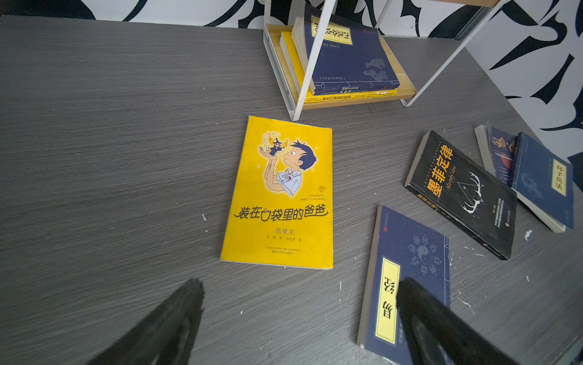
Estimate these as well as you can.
Input: Dragging the black book at x=448, y=180 to the right in the image: toward the centre or away from the centre?
Output: Away from the centre
Input: Taking error as where the robot ended minus where it should be, in image x increasing rightward: if it should be at the black book at x=448, y=180 but ended at the yellow book at x=280, y=231, is the error positive or negative?
Output: Negative
Input: Which side of the navy book at x=410, y=250 is its far side from the gripper, left or right, as the camera sees it?
Output: Right
Input: Sweeping the yellow book at x=280, y=231 closer to the navy book at x=410, y=250: fingers go on which side of the yellow book at x=280, y=231, right or left, in the camera view?
Output: Left
